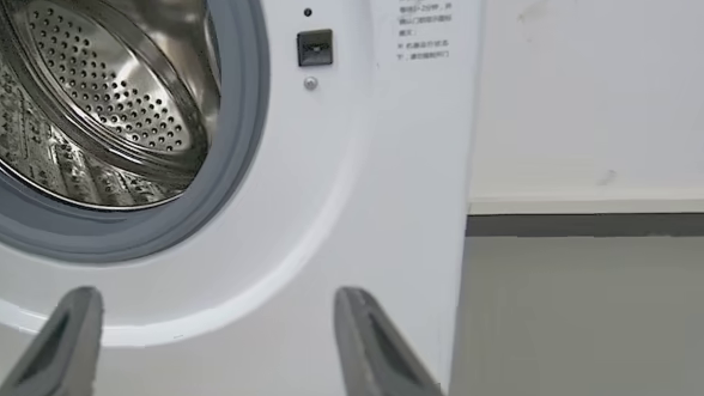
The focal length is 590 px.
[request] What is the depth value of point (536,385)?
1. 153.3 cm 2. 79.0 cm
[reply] 2.
